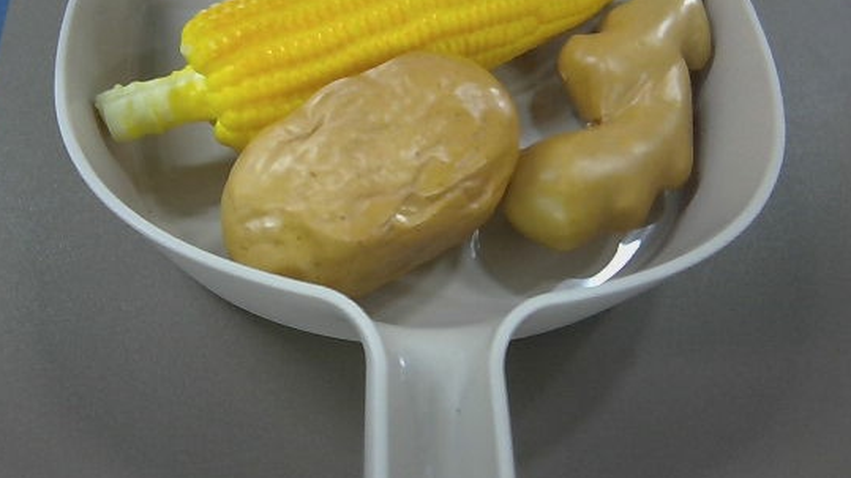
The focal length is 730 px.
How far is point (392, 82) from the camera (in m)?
0.209
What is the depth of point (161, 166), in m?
0.242
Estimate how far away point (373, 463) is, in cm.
14.3
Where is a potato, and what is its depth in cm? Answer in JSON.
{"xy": [382, 172], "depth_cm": 19.8}
